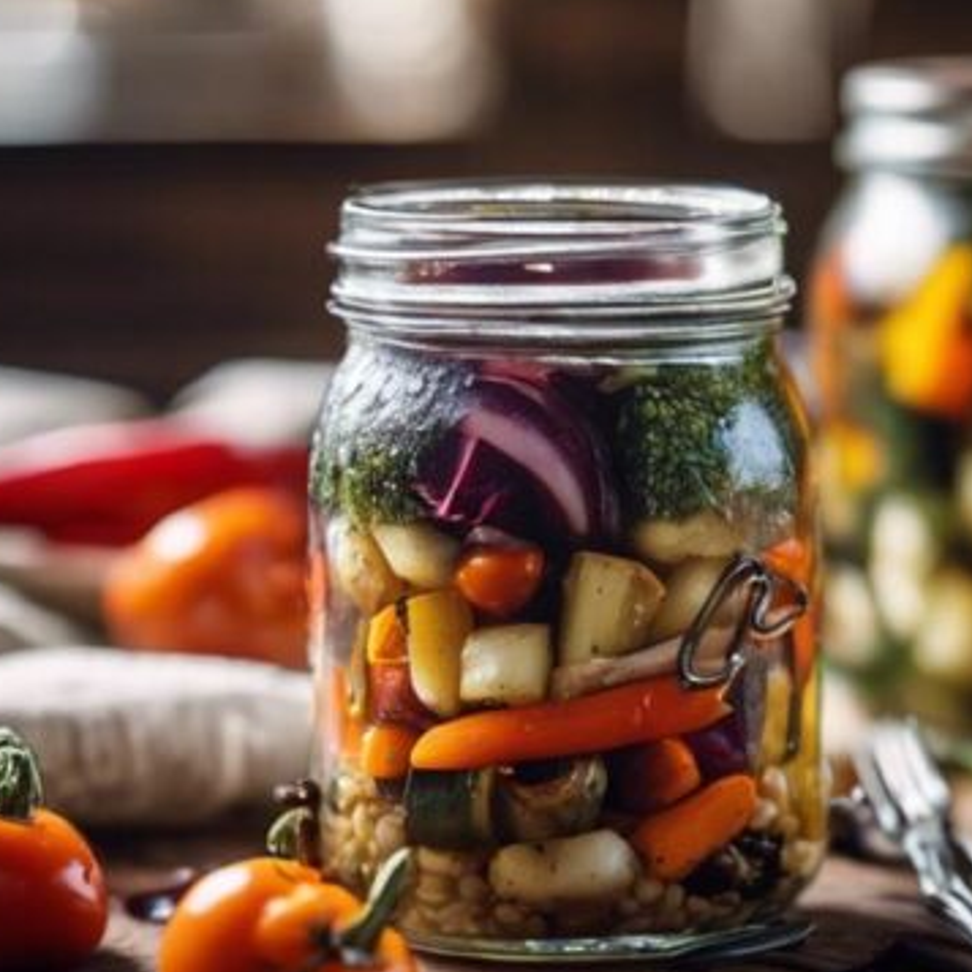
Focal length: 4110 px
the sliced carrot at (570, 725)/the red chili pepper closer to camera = the sliced carrot
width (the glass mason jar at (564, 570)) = 0.086 meters
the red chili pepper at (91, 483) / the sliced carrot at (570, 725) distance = 0.305 meters
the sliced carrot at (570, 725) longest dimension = 0.055 meters
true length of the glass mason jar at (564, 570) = 0.134 meters
